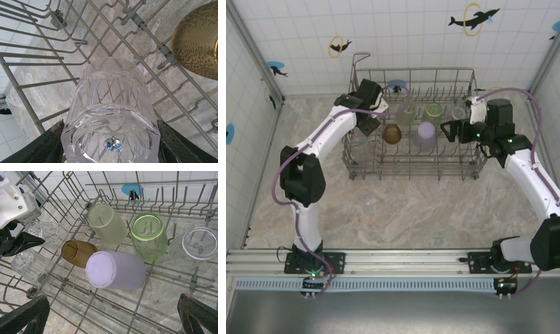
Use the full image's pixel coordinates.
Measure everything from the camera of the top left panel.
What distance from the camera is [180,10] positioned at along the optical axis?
195 mm

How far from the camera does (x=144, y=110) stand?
0.281 ft

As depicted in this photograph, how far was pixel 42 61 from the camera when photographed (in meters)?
0.349

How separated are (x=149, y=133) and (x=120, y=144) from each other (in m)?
0.020

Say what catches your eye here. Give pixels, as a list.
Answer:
- clear tumbler [110, 108]

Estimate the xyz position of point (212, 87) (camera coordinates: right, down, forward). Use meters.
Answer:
(0.147, 0.008, 0.187)

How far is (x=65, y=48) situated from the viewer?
1.010 feet

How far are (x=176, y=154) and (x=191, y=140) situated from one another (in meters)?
0.177

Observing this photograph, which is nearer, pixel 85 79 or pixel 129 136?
pixel 129 136

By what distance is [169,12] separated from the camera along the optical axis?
0.661ft

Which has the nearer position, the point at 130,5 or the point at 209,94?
the point at 209,94

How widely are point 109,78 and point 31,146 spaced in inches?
2.56

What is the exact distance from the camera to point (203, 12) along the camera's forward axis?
0.101 m

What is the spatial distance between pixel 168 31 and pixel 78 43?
179 mm

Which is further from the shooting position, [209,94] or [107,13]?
[107,13]

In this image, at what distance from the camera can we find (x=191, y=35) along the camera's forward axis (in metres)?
0.104

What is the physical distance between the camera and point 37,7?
32.2 cm

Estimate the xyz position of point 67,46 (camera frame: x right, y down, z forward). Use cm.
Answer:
(-9.4, -8.2, 30.4)
